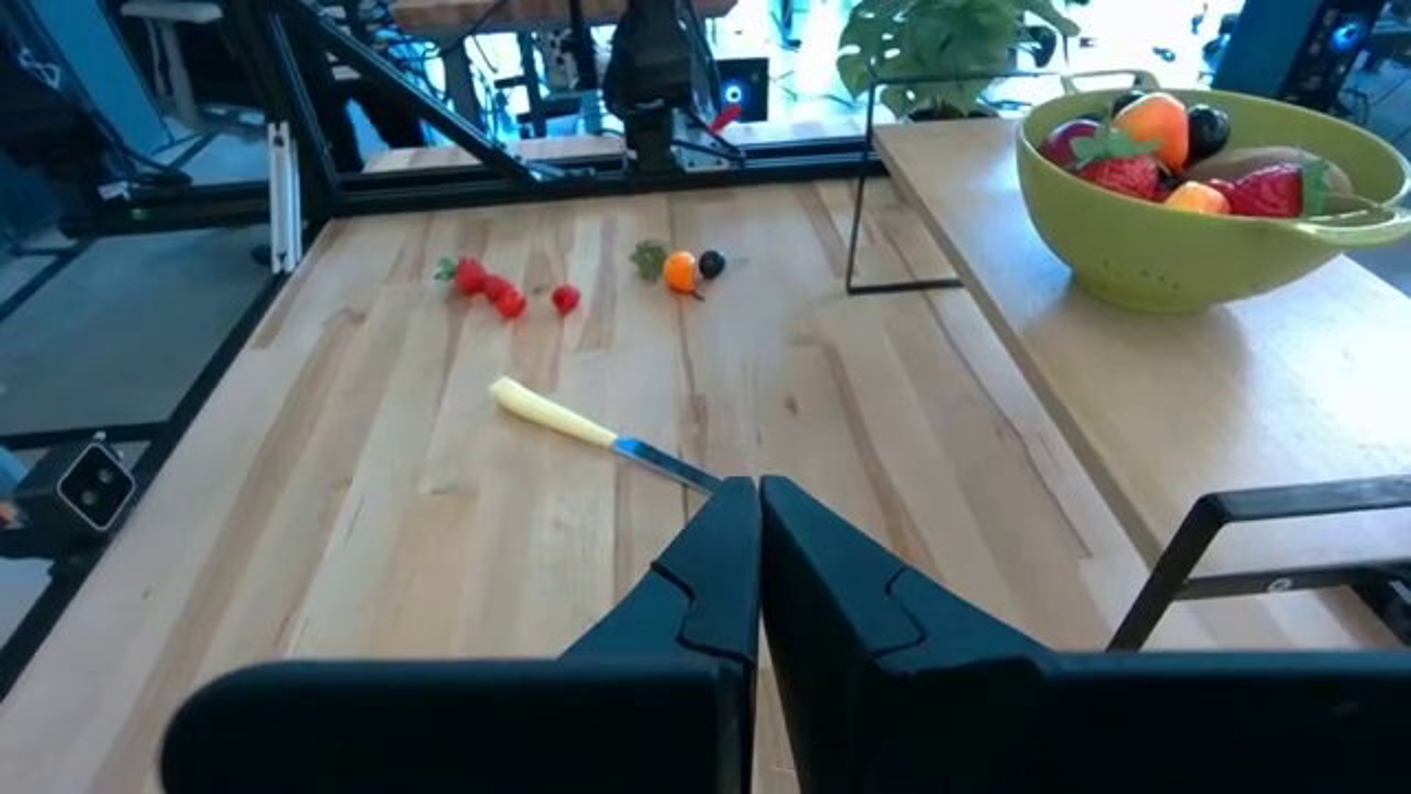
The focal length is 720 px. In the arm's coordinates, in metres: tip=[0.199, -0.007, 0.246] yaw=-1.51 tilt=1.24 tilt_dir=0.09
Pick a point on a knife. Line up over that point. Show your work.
Knife: at (532, 406)
Going straight down, the gripper lands: below the image
Error right in the image ≈ -0.152 m
Error up in the image ≈ 0.318 m
Image right, in the arm's axes = (cos(yaw), sin(yaw)) = (cos(-1.51), sin(-1.51)) = (0.061, -0.998)
Image up, in the arm's axes = (-sin(yaw), cos(yaw)) = (0.998, 0.061)
Move = error right · image right + error up · image up = -0.152 · (0.061, -0.998) + 0.318 · (0.998, 0.061) = (0.308, 0.171) m
New position = tip + move = (0.199, -0.007) + (0.308, 0.171) = (0.507, 0.164) m
Length of the move = √(0.308² + 0.171²) = 0.352 m
Lined up before the move (within 0.02 m)? 0.352 ≥ 0.02, so no
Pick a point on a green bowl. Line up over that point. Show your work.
Green bowl: at (1162, 261)
Going straight down, the gripper lands: below the image
Error right in the image ≈ 0.174 m
Error up in the image ≈ 0.190 m
Image right, in the arm's axes = (cos(yaw), sin(yaw)) = (cos(-1.51), sin(-1.51)) = (0.061, -0.998)
Image up, in the arm's axes = (-sin(yaw), cos(yaw)) = (0.998, 0.061)
Move = error right · image right + error up · image up = 0.174 · (0.061, -0.998) + 0.190 · (0.998, 0.061) = (0.200, -0.162) m
New position = tip + move = (0.199, -0.007) + (0.200, -0.162) = (0.399, -0.169) m
Length of the move = √(0.200² + (-0.162)²) = 0.257 m
Lined up before the move (within 0.02 m)? 0.257 ≥ 0.02, so no
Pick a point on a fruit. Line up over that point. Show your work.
Fruit: at (1149, 120)
Going straight down, the gripper lands: below the image
Error right in the image ≈ 0.182 m
Error up in the image ≈ 0.241 m
Image right, in the arm's axes = (cos(yaw), sin(yaw)) = (cos(-1.51), sin(-1.51)) = (0.061, -0.998)
Image up, in the arm's axes = (-sin(yaw), cos(yaw)) = (0.998, 0.061)
Move = error right · image right + error up · image up = 0.182 · (0.061, -0.998) + 0.241 · (0.998, 0.061) = (0.252, -0.167) m
New position = tip + move = (0.199, -0.007) + (0.252, -0.167) = (0.451, -0.174) m
Length of the move = √(0.252² + (-0.167)²) = 0.302 m
Lined up before the move (within 0.02 m)? 0.302 ≥ 0.02, so no
